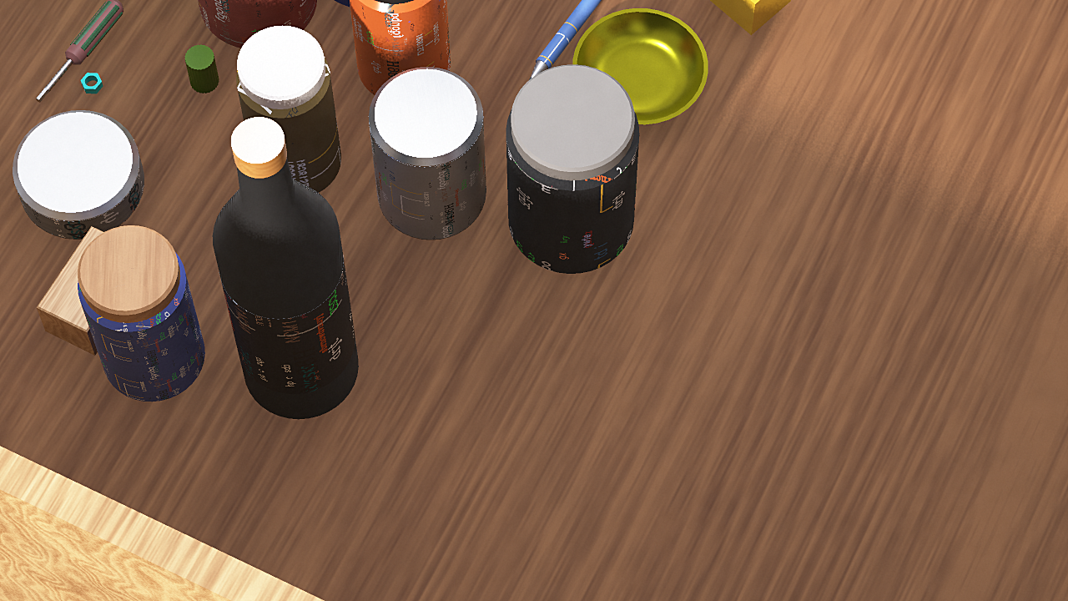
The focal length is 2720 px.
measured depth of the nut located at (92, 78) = 1.89 m
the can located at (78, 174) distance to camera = 1.82 m
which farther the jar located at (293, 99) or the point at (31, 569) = the jar located at (293, 99)
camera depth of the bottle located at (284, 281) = 1.61 m
